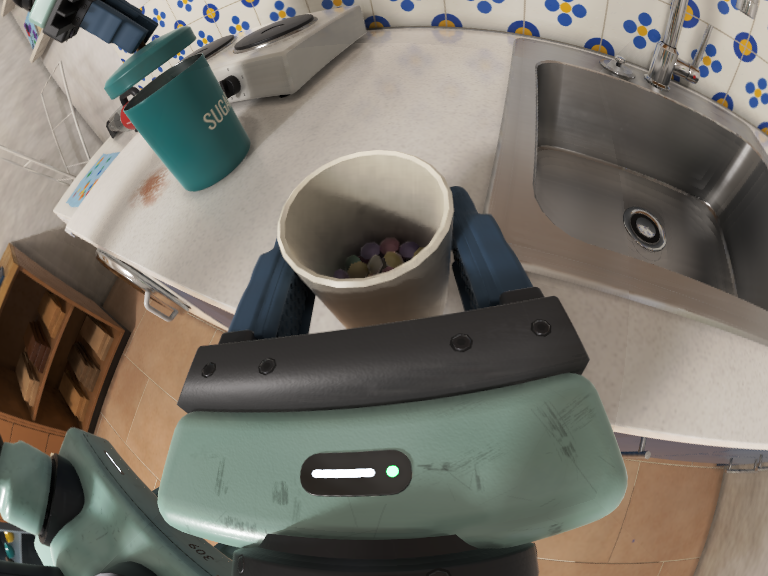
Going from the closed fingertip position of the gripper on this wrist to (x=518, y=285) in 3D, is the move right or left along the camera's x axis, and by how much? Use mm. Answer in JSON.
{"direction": "right", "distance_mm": 42}

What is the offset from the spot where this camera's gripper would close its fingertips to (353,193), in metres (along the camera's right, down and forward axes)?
(-0.010, -0.012, -0.014)

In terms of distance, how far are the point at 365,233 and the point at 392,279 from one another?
0.077 m

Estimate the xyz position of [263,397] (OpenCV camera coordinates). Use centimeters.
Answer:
(-2.6, 2.3, 6.0)

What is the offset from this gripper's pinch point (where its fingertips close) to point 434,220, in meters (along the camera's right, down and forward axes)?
(0.025, 0.002, -0.021)

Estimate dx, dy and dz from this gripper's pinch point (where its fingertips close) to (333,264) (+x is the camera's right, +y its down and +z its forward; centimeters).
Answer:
(-2.2, 1.9, 0.6)

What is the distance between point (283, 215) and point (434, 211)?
6.0 cm

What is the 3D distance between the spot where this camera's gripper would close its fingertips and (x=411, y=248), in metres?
0.022

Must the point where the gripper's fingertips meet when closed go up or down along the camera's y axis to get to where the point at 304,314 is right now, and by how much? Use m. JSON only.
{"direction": "down", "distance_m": 0.042}

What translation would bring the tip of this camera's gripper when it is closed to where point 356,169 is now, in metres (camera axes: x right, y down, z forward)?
(-0.008, -0.019, -0.025)

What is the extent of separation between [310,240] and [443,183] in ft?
0.203

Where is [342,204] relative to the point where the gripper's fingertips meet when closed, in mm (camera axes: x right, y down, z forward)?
(-16, -7, -11)

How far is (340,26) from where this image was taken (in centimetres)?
39.4

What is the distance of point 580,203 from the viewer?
41.9cm

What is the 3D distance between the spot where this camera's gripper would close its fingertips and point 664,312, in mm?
218

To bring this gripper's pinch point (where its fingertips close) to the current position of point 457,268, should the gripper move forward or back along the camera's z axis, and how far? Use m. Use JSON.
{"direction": "back", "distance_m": 0.022}

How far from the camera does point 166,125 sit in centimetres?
22.8

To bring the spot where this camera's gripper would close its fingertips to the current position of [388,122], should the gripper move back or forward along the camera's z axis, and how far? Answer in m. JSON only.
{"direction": "forward", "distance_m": 0.156}

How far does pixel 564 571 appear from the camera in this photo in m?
0.626

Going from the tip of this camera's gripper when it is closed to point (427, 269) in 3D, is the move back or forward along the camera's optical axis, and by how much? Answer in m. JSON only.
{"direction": "back", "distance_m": 0.052}
